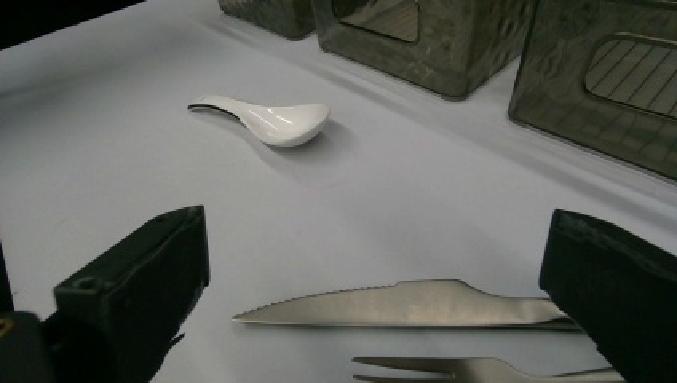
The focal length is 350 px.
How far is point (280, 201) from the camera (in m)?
0.20
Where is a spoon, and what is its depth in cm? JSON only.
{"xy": [283, 125], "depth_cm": 22.2}
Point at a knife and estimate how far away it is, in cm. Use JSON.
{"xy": [417, 304], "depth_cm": 14.3}
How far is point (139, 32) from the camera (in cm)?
41.1
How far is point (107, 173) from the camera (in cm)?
23.7
